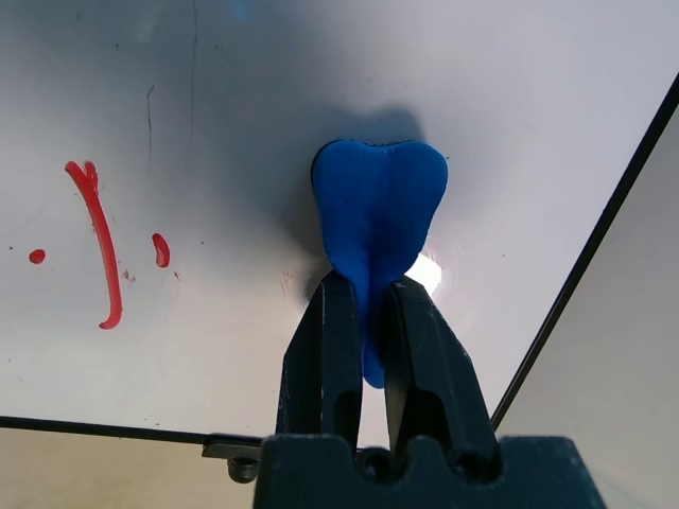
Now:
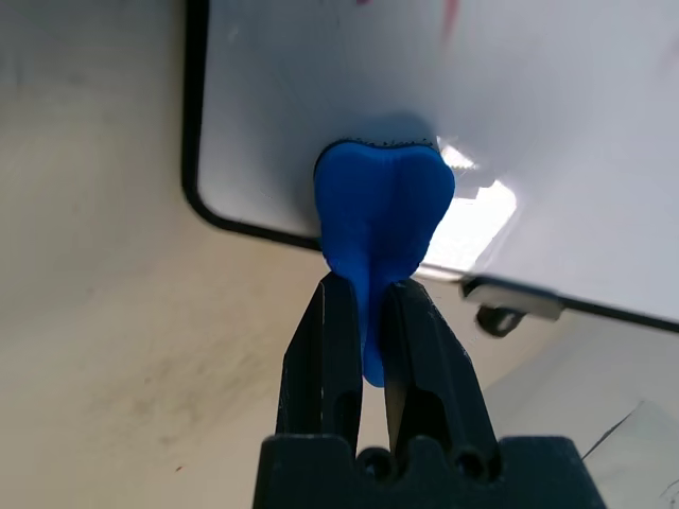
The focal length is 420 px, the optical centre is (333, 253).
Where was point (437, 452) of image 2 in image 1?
on the gripper
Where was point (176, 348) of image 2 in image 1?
out of view
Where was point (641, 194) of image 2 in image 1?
hidden
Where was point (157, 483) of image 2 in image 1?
out of view
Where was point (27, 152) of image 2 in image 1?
out of view
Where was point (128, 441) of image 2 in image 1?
out of view
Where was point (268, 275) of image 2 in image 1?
[55, 444]
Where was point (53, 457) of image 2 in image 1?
out of view
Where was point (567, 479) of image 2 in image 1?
on the gripper
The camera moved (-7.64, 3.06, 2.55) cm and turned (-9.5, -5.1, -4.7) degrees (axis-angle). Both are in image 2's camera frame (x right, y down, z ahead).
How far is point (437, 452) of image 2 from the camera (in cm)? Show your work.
Same point in image 1: it moves with the camera, so can't triangulate
Depth ≈ 6.3 cm
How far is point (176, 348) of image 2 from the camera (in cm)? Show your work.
Same point in image 1: out of view, so can't triangulate
Depth ≈ 14.9 cm
